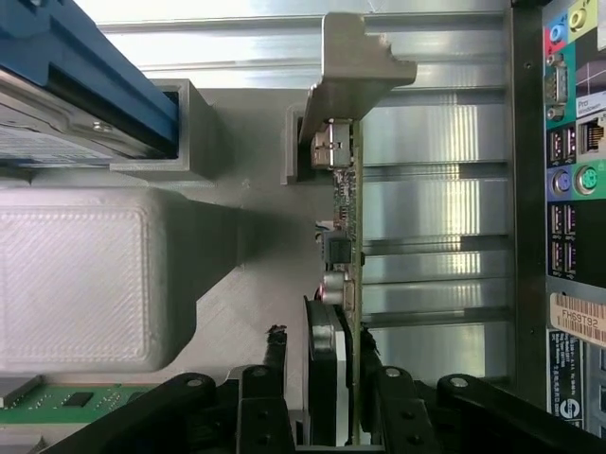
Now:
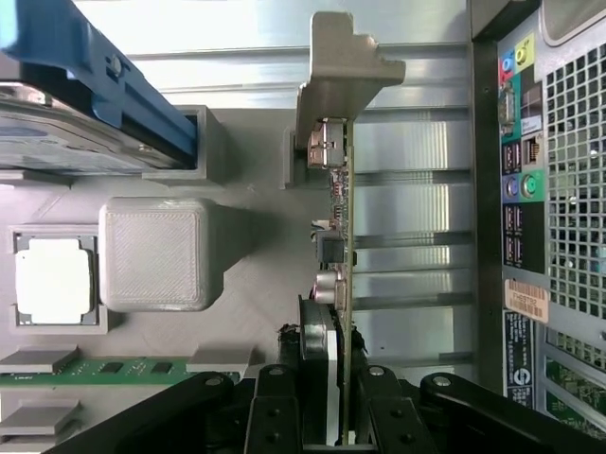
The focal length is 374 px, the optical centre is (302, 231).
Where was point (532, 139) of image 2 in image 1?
[592, 122]
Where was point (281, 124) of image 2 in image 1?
[284, 106]
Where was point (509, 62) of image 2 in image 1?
[560, 30]
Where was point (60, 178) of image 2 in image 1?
[16, 171]
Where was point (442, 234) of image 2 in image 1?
[472, 237]
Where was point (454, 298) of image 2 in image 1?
[486, 313]
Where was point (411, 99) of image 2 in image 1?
[435, 79]
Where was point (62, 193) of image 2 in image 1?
[20, 189]
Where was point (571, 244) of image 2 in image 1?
out of view
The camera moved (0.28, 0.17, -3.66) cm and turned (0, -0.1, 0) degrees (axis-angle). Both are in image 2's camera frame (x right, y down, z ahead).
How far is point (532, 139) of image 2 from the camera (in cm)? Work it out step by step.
Same point in image 1: (592, 122)
Lens distortion: small
Without the rotation = (592, 122) rotated by (0, 0.1, 0) degrees = (593, 122)
Disparity in x = 593 - 532 = 61 px
Pixels from centre = 593 - 302 = 291 px
Depth = (focal length × move right - pixels from centre × move ahead) / disparity = (374 × 0.28 - 291 × (-3.66)) / 61 = (104.72 - (-1065.06)) / 61 = 1169.78 / 61 = 19.2 cm
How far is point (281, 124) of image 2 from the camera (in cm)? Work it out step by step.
Same point in image 1: (284, 106)
Lens distortion: small
Without the rotation = (284, 106) rotated by (0, 0.1, 0) degrees = (285, 106)
Disparity in y = 106 - 124 = -18 px
Pixels from centre = 106 - 231 = -125 px
Depth = (focal length × move down - pixels from centre × move ahead) / disparity = (374 × 0.17 - (-125) × (-3.66)) / (-18) = (63.58 - 457.5) / (-18) = -393.92 / (-18) = 21.9 cm
